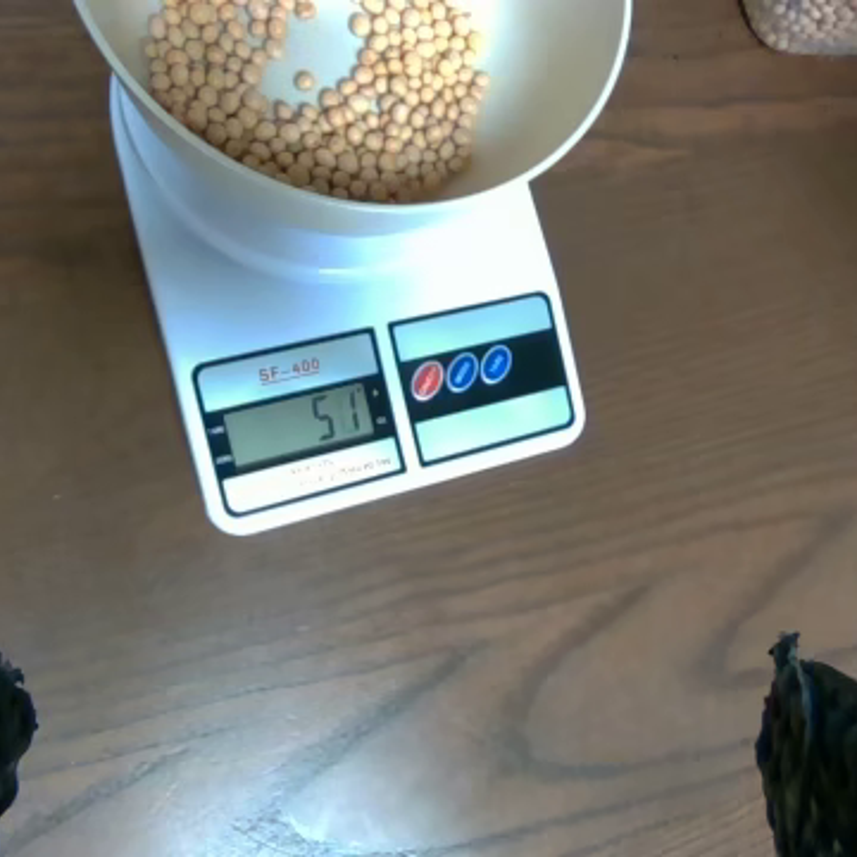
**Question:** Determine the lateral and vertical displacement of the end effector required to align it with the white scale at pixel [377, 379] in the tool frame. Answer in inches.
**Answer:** Left by 0.3 in, down by 1.5 in

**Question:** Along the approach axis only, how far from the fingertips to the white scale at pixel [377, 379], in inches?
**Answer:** 7.7 in

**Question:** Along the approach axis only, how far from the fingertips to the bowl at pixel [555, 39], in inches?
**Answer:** 8.5 in

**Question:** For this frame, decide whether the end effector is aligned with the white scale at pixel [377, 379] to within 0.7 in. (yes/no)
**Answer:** No

